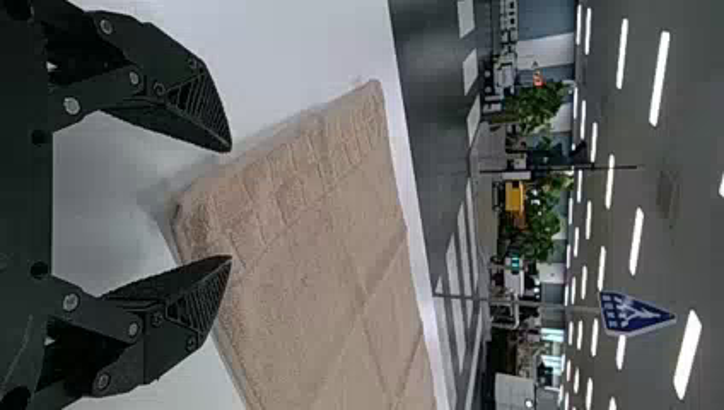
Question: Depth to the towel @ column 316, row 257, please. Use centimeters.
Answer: Around 34.4 centimeters.

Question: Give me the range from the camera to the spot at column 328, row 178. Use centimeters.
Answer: Close to 36.5 centimeters.

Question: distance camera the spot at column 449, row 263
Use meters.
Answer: Somewhere near 4.958 meters.

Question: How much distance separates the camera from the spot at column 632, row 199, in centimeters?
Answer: About 642.7 centimeters.

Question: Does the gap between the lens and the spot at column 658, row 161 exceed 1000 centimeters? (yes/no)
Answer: No

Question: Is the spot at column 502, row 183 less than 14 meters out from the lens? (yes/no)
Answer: Yes

